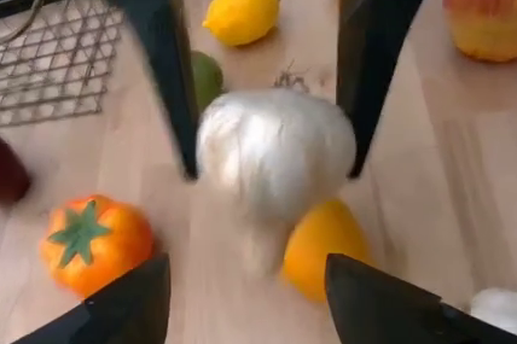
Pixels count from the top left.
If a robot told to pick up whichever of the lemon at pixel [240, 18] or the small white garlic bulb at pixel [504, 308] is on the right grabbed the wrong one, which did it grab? the lemon
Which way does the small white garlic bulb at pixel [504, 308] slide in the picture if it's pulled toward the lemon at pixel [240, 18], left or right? left
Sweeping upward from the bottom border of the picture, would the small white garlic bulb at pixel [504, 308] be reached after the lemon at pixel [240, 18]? no
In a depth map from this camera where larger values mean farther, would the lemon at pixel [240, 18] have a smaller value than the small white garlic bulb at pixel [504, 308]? no
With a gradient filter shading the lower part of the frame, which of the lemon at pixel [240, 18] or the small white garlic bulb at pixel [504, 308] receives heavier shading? the small white garlic bulb
